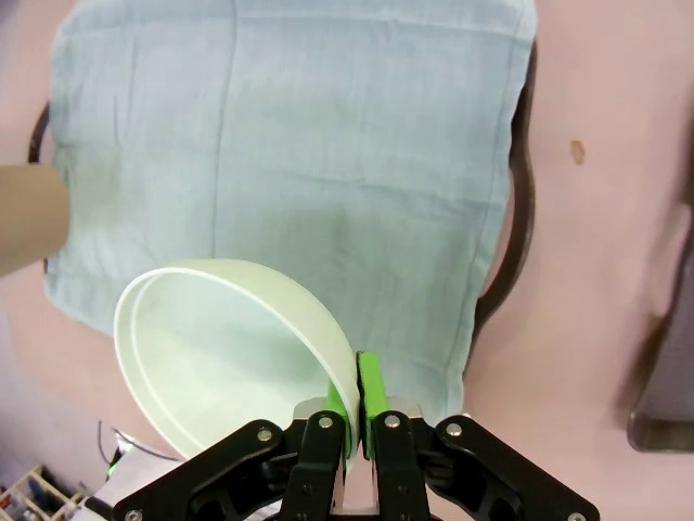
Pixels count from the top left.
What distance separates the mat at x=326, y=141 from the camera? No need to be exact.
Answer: around 24 centimeters
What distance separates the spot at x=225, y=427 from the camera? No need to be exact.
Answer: around 17 centimeters
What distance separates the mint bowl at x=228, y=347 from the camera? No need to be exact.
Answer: around 17 centimeters
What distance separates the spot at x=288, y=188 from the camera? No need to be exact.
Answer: around 26 centimeters
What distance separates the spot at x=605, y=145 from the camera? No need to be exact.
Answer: around 21 centimeters
